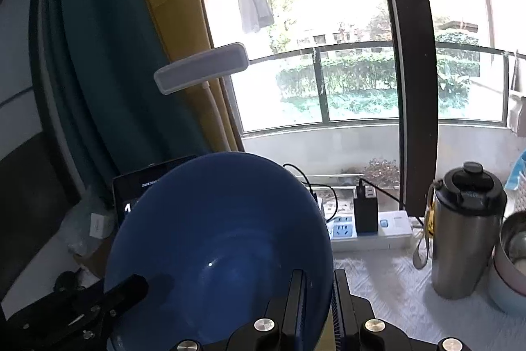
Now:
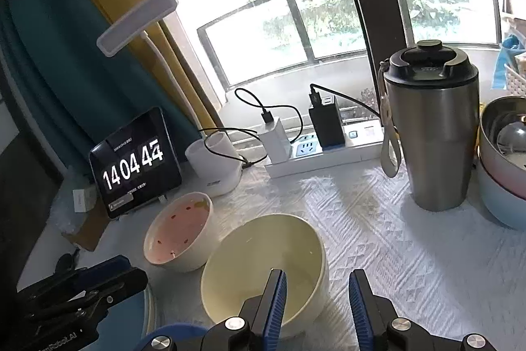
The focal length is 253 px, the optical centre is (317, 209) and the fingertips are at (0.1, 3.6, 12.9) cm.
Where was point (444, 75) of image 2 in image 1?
[484, 205]
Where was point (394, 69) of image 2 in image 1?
[446, 191]
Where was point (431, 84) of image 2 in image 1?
[473, 212]
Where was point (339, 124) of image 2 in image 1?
[376, 215]
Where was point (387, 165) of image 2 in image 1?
[416, 259]
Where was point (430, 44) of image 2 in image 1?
[474, 170]
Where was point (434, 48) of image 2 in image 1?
[477, 175]
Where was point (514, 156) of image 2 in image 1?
[520, 262]
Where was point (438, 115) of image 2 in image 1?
[471, 236]
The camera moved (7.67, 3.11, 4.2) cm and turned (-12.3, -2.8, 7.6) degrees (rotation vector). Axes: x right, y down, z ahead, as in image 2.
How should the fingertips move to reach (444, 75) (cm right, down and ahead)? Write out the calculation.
Match in image 1: (484, 205)
Lens distortion: too large to triangulate
Estimated depth ≈ 15.6 cm
Right of the camera ≈ 9.8 cm
Down from the camera ≈ -10.3 cm
Offset = (right, down, depth) - fingertips = (9.8, -10.3, 15.6) - (0.1, 3.6, 12.9) = (9.7, -13.9, 2.7) cm
If I closed now, would that point be between the fingertips? no
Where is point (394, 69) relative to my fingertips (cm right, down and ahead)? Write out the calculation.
Match in image 1: (446, 191)
Lens distortion: too large to triangulate
Estimated depth ≈ 18.2 cm
Right of the camera ≈ 6.5 cm
Down from the camera ≈ -11.8 cm
Offset = (right, down, depth) - fingertips = (6.5, -11.8, 18.2) - (0.1, 3.6, 12.9) = (6.4, -15.4, 5.3) cm
If I closed now, would that point be between the fingertips? no
